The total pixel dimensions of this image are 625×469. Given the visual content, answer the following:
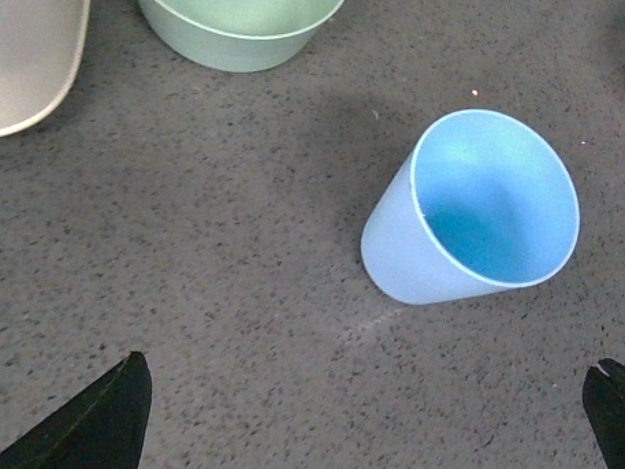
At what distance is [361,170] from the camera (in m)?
0.303

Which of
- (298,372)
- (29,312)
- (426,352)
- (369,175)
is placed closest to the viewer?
(29,312)

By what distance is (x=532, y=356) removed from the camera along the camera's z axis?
0.958 ft

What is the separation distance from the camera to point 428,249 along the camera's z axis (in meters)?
0.208

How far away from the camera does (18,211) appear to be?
243 mm

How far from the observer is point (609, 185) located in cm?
35.4

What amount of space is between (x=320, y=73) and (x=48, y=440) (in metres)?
0.277

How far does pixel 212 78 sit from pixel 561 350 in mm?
242

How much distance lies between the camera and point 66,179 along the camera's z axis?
0.254 meters

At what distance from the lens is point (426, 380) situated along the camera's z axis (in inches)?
10.59

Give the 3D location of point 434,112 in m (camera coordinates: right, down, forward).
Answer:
(0.074, -0.073, 0.333)

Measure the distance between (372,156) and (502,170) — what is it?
0.261ft

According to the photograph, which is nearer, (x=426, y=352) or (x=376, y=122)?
(x=426, y=352)

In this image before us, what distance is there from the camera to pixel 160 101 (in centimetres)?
28.2

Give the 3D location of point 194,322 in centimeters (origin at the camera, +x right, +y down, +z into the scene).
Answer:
(-5.4, 4.0, 24.7)

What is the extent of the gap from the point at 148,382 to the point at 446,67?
306mm

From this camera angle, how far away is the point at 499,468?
26.4 centimetres

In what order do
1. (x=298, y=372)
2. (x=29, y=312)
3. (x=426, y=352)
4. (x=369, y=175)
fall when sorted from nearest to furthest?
(x=29, y=312)
(x=298, y=372)
(x=426, y=352)
(x=369, y=175)

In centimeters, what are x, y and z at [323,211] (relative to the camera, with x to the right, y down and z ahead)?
(0.6, -1.2, 28.7)

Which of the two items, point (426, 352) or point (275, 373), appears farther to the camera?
point (426, 352)

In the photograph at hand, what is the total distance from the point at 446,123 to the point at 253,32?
142 mm

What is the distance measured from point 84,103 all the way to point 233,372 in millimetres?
150

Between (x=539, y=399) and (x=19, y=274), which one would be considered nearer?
(x=19, y=274)
